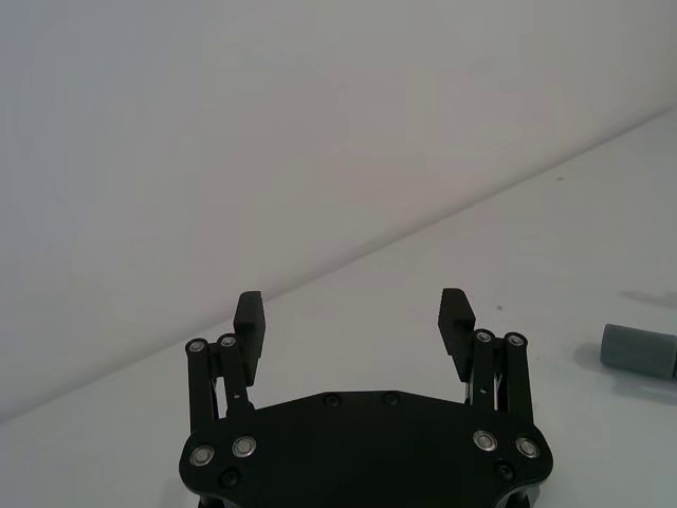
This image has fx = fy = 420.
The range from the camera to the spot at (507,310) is 34 centimeters.
